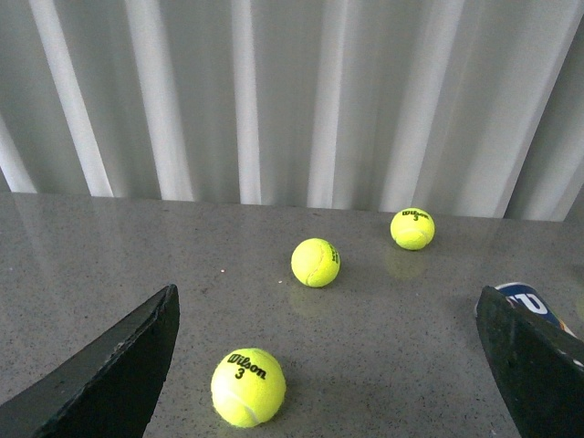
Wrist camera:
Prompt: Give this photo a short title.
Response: Gripper facing a tabletop

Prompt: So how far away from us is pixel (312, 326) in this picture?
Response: 44.6 cm.

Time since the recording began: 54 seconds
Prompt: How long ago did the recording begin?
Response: The recording began 54 seconds ago.

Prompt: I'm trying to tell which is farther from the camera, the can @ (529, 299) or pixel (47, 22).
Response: Pixel (47, 22).

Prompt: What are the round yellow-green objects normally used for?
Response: They are normally used for playing tennis.

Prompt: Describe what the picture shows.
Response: Three tennis balls and a dark blue and white object rest on a dark speckled surface in front of a pale curtain, with two black gripper fingers in the foreground.

